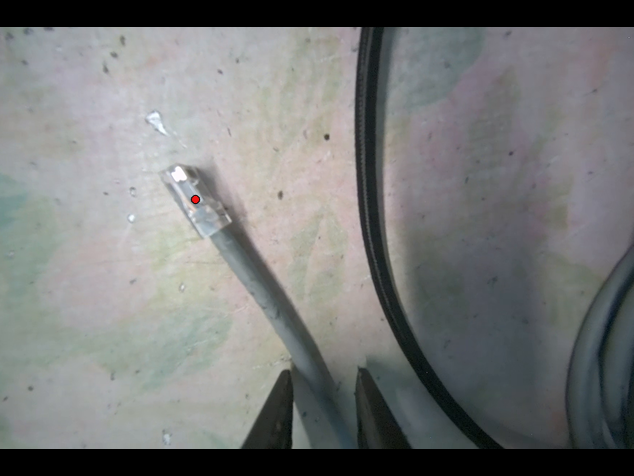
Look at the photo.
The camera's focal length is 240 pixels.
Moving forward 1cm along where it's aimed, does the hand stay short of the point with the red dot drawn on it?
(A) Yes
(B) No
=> A
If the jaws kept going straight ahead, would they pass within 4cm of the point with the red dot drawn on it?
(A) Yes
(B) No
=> B
